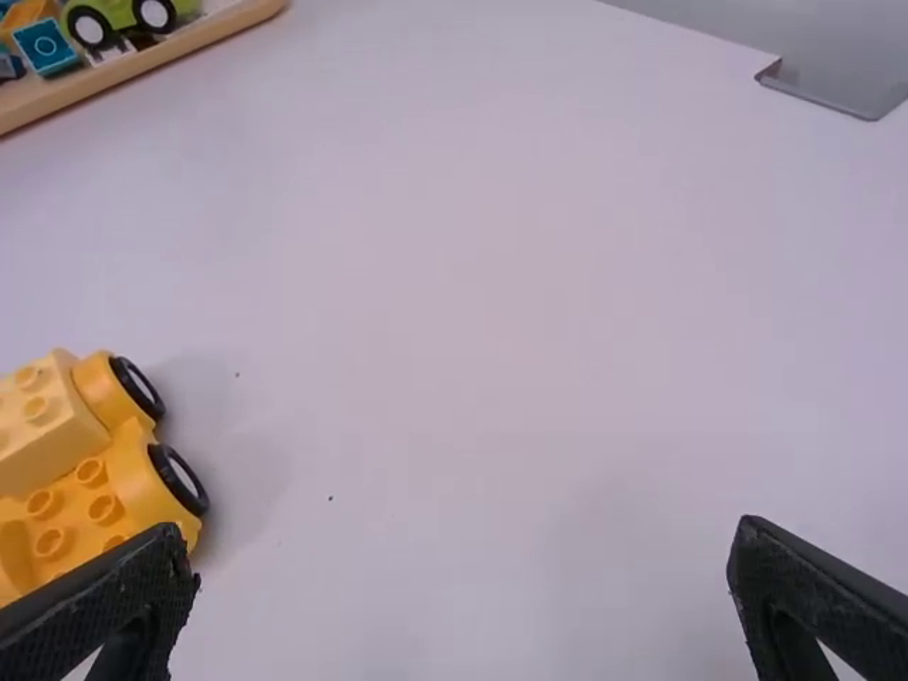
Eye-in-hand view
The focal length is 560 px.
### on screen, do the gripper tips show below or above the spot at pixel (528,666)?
above

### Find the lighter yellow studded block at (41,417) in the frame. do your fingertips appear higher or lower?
lower

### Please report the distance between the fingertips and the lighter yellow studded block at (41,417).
5.7 inches

